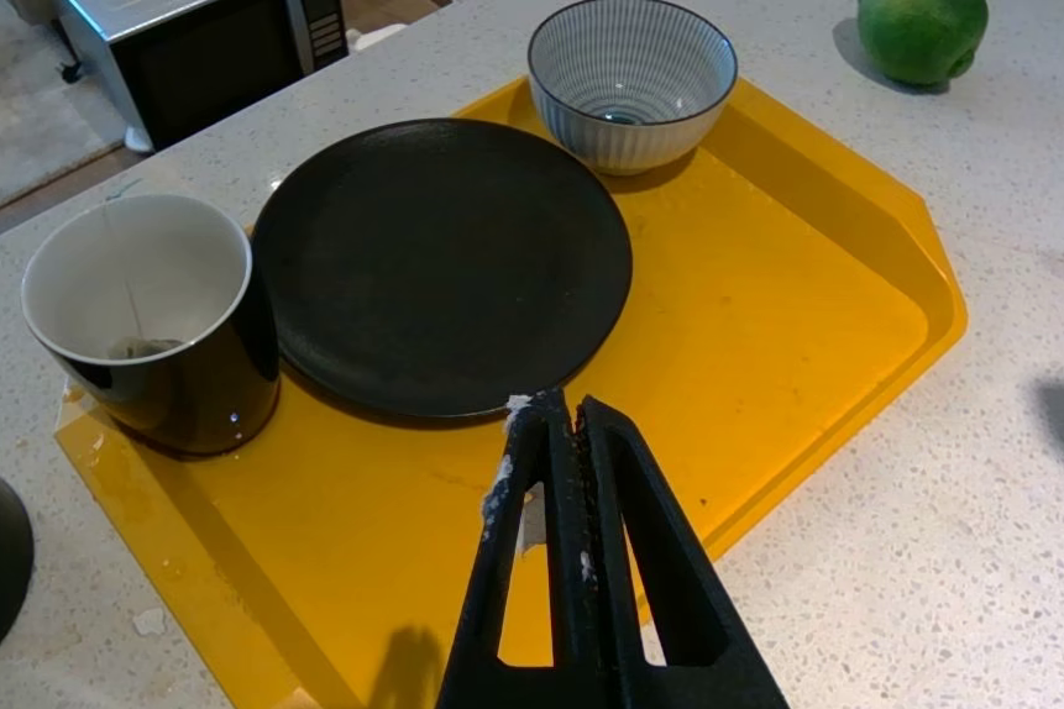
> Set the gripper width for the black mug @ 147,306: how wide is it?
0.114 metres
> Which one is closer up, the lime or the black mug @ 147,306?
the black mug
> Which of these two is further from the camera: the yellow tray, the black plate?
the black plate
